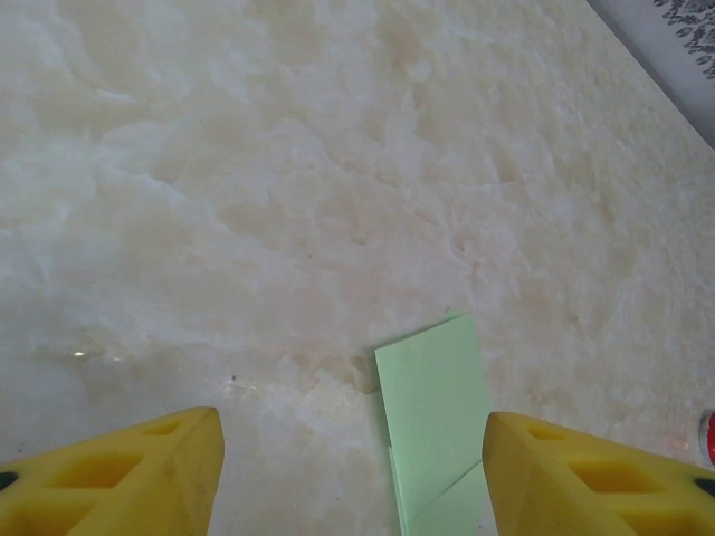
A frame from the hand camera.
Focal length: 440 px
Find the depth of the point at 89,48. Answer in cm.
It's about 18.6 cm away.

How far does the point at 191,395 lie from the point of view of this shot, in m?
That's 0.195 m.

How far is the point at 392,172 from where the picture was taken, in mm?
About 278 mm.

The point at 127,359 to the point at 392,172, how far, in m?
Approximately 0.183 m.

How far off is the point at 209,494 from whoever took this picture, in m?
Roughly 0.088 m.

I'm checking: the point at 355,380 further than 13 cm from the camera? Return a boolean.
true

